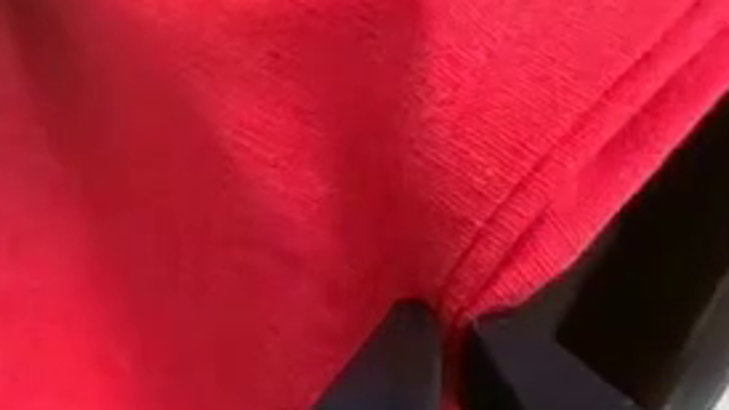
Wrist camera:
Question: From this vantage point, how far off is pixel (682, 243)? Measure in meters.
Answer: 0.140 m

Question: distance from camera to the napkin at pixel (482, 267)? Measure in meters.
Answer: 0.105 m

Question: I'd like to know which is nearer the camera: pixel (477, 392) or pixel (46, 126).
Answer: pixel (477, 392)

Question: Which sits closer to the camera, pixel (557, 310) or pixel (176, 294), in this frame?
Answer: pixel (176, 294)

